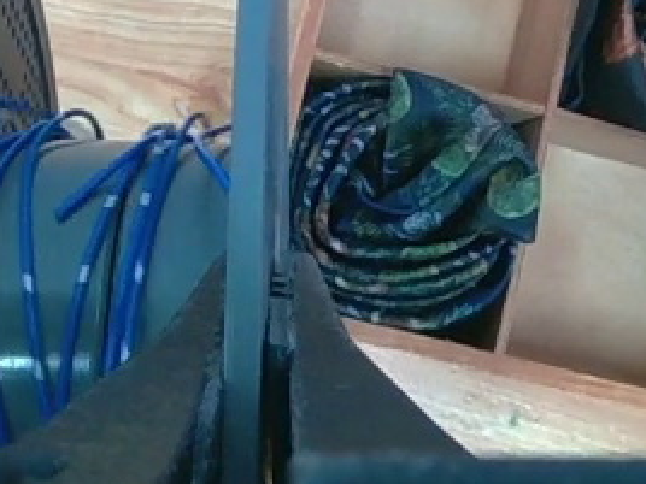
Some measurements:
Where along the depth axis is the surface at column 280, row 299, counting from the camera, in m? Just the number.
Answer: 0.121
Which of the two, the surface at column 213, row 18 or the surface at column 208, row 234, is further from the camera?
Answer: surface at column 213, row 18
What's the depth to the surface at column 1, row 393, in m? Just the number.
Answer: 0.152
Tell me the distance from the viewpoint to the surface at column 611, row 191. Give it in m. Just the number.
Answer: 0.397
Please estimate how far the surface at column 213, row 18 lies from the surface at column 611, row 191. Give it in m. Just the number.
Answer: 0.165
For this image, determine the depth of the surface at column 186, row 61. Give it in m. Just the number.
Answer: 0.383
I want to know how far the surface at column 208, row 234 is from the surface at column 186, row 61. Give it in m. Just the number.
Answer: 0.237
